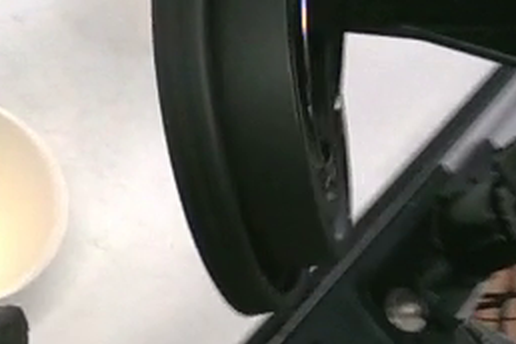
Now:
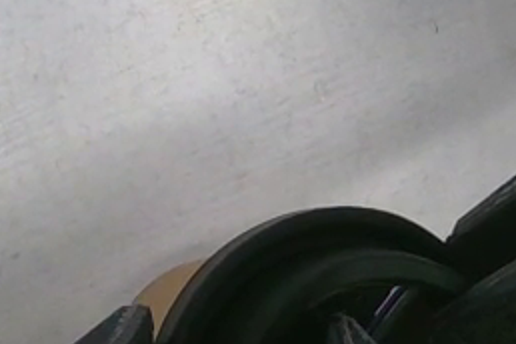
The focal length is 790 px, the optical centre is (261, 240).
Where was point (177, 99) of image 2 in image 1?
out of view
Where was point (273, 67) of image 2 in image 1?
out of view
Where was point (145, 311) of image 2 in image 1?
on the gripper
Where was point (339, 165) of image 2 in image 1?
out of view
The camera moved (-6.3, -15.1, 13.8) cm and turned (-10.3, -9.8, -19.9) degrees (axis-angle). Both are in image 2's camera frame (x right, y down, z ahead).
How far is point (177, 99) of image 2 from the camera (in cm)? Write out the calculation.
Match in image 1: out of view, so can't triangulate
Depth: about 24.4 cm
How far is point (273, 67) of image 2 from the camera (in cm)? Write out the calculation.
Match in image 1: out of view, so can't triangulate
Depth: about 25.7 cm
